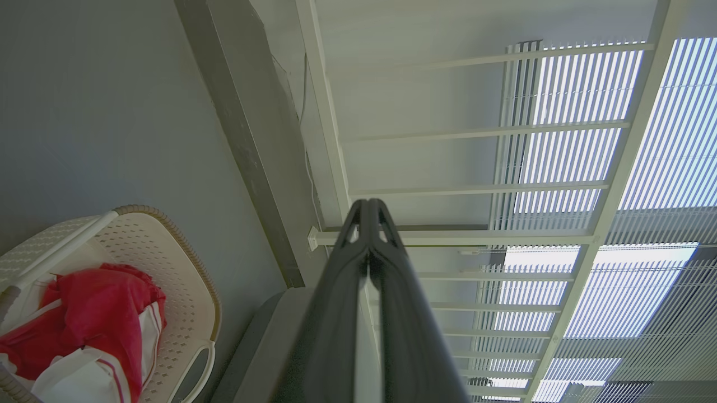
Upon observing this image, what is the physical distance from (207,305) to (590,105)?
1.031 metres

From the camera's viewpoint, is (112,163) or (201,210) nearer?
(112,163)

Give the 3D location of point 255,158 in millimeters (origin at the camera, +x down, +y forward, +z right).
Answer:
(-91, 727, -268)

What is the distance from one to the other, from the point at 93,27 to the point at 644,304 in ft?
6.271

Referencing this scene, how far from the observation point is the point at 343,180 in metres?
0.870

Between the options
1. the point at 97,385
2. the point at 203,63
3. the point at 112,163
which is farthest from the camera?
the point at 203,63

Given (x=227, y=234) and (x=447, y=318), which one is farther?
(x=447, y=318)

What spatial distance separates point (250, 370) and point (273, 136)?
59.1 cm

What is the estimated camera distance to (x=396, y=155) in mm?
952

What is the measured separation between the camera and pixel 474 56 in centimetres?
77.7

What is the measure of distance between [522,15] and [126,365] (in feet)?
3.496

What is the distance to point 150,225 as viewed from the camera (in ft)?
1.221

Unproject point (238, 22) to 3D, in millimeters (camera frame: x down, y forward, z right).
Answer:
(-410, 650, -285)

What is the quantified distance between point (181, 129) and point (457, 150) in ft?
2.546

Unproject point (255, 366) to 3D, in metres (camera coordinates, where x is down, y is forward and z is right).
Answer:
(0.382, 0.589, -0.222)

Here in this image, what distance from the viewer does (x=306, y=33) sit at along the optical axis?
0.669 metres

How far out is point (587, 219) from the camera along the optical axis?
35.44 inches

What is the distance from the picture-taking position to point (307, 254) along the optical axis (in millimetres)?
1022

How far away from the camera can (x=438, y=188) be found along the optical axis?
2.821 feet

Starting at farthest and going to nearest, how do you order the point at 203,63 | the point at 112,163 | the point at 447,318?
1. the point at 447,318
2. the point at 203,63
3. the point at 112,163

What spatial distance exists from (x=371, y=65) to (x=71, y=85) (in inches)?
26.85

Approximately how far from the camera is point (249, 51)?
698 millimetres
